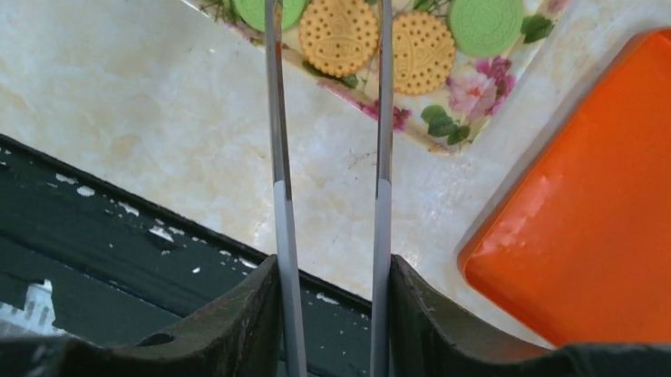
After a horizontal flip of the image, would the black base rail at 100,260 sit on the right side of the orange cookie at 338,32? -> yes
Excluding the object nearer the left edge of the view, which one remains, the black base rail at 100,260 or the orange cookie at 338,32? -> the orange cookie
